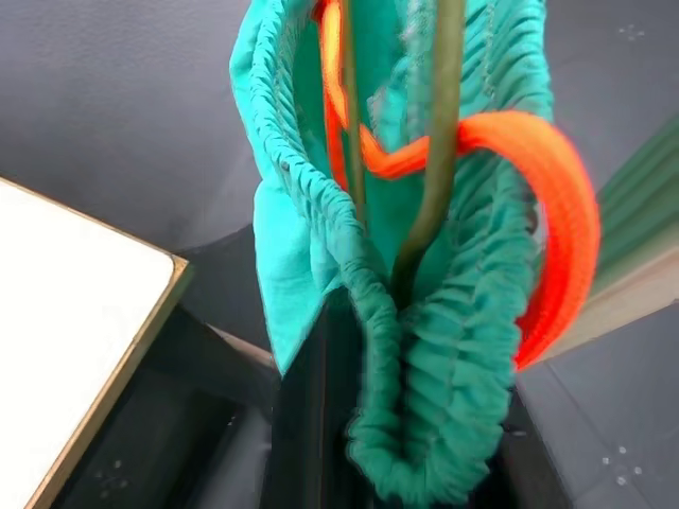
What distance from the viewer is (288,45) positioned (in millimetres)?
110

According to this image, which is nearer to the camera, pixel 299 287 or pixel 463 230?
pixel 463 230

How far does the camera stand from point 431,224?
0.219ft

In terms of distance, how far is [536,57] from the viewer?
0.208 ft

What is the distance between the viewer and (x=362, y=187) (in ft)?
0.29

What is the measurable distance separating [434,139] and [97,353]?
0.25 m

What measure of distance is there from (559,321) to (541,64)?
3.9 cm

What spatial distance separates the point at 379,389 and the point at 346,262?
0.073 feet

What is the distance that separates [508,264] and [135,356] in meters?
0.28

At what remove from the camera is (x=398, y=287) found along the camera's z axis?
7.3 cm

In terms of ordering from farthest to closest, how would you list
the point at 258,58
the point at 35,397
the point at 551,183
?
the point at 35,397 → the point at 258,58 → the point at 551,183

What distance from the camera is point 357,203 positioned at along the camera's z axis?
0.09 metres

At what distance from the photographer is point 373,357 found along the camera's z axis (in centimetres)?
6.4

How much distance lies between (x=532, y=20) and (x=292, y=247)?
0.07 m

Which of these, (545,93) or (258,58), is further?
(258,58)

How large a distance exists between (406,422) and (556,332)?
27mm

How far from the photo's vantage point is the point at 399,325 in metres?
0.07

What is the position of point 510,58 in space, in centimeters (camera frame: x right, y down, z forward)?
(2.7, -3.1, 6.5)

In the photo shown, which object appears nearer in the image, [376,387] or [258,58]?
[376,387]

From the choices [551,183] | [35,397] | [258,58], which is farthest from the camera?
[35,397]

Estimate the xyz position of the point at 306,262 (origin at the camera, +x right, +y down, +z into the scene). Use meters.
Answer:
(-0.008, 0.002, 0.114)

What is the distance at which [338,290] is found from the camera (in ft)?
0.24

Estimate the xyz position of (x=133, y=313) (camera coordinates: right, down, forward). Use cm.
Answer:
(-13.1, 3.8, 26.6)
